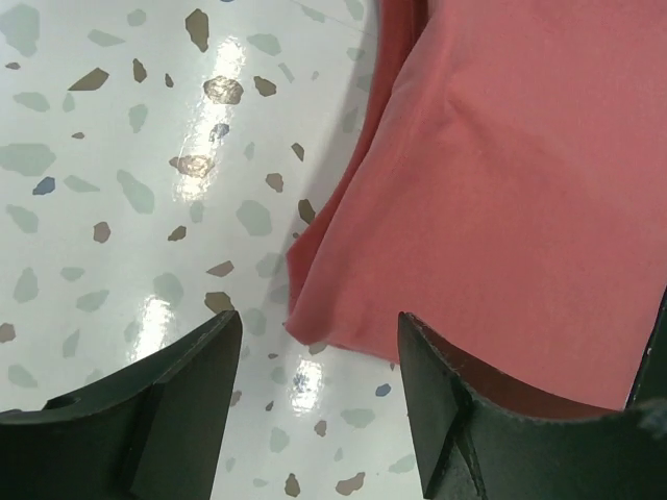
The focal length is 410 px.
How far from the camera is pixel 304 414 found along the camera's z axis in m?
0.234

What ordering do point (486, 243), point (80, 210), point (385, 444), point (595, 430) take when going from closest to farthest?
point (595, 430) → point (80, 210) → point (486, 243) → point (385, 444)

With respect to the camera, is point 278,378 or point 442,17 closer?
point 442,17

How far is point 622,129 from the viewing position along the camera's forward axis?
0.233m

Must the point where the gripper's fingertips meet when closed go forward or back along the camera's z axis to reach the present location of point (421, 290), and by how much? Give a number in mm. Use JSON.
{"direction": "forward", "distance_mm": 63}

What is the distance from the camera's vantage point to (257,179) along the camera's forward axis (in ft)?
0.699

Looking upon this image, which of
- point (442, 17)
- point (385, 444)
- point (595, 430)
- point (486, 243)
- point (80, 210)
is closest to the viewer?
point (595, 430)

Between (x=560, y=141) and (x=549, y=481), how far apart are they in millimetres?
214

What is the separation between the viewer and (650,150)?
239mm

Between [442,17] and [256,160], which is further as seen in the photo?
[256,160]

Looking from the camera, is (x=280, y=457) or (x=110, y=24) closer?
(x=110, y=24)

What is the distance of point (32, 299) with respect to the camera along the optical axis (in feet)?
0.636

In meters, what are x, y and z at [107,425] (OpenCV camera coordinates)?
(-0.036, 0.027, 0.062)

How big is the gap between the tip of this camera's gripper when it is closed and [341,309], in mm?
57

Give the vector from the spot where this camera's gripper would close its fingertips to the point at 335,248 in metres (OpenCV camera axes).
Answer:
(0.006, -0.027, 0.047)

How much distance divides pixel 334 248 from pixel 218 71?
10.7cm

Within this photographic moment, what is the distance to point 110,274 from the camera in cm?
20.1

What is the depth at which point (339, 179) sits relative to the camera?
0.734ft

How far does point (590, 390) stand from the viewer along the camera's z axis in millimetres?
251

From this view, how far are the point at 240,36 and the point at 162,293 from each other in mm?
136

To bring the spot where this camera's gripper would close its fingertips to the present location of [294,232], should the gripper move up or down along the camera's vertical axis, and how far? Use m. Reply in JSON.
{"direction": "up", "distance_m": 0.036}

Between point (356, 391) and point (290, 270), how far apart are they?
0.084 m

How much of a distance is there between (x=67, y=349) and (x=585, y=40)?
0.318 m

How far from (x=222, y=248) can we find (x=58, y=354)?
95 millimetres

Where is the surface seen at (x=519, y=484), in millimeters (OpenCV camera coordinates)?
(26, 33, 58)

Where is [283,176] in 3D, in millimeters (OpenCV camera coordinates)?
(-30, -41, 216)

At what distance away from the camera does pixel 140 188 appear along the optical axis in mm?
200
